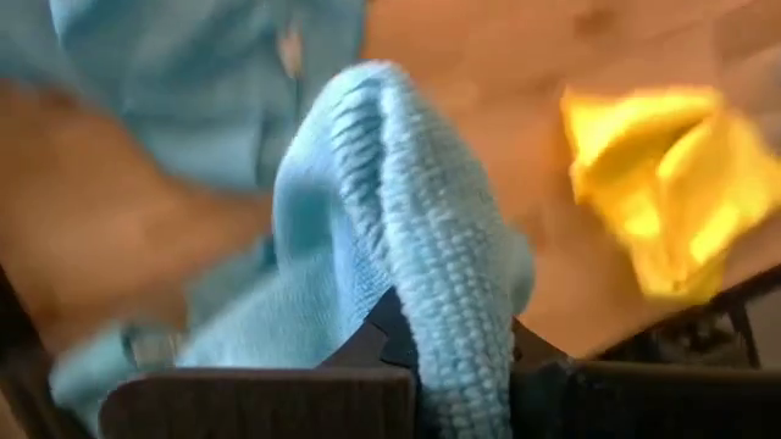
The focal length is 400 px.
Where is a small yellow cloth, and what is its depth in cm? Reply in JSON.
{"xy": [676, 168], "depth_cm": 28.2}
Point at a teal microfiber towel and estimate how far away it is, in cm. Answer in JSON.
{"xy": [443, 249], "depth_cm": 7.6}
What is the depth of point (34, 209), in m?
0.25
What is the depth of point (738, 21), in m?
0.32
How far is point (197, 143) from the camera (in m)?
0.25
